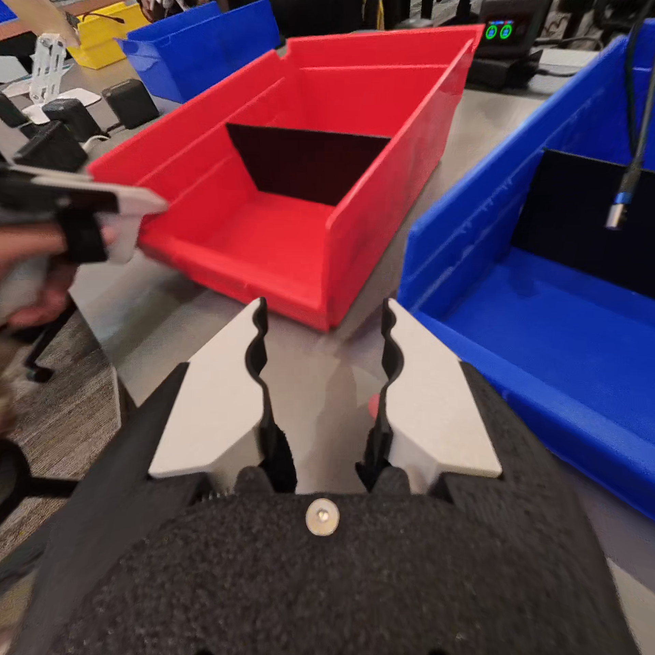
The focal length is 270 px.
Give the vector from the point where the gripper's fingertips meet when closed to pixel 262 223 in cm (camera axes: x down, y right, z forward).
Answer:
(-9.8, -7.0, 14.7)

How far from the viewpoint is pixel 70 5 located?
1.04 metres

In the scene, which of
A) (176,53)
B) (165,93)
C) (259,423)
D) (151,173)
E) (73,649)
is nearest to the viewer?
(73,649)

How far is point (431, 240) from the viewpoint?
132 mm

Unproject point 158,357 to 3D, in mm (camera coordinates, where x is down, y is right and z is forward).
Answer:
(25, -141, 228)

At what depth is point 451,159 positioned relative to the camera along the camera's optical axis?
321 mm

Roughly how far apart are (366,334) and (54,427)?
1.29 metres

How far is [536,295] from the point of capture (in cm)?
20.7

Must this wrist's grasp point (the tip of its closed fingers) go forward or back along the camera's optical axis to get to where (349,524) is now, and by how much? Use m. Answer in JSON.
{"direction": "back", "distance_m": 0.104}

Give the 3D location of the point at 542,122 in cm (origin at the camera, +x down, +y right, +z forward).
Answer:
(-11.9, 12.5, 16.0)

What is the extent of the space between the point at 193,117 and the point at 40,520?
4.025ft

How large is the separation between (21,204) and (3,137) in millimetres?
880

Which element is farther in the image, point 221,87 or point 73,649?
point 221,87

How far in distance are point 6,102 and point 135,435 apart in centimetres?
110.0

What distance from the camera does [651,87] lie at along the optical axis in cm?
14.7

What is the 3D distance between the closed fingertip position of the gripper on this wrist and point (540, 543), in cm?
12.3

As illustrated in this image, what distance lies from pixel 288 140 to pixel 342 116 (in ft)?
0.43

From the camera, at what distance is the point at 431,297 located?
17.0cm

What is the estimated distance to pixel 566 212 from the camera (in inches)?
7.50

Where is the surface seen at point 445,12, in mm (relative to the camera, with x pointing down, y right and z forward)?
(-2624, 985, 2289)

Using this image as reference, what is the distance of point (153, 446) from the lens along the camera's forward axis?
0.07 m

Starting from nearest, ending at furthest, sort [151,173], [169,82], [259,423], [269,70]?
1. [259,423]
2. [151,173]
3. [269,70]
4. [169,82]

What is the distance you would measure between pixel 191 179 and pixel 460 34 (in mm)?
275

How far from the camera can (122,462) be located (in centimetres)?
6.2

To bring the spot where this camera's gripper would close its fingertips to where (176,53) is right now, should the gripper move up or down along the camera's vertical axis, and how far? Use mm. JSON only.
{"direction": "up", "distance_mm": 515}

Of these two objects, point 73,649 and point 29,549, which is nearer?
point 73,649

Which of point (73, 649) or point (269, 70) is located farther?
point (269, 70)
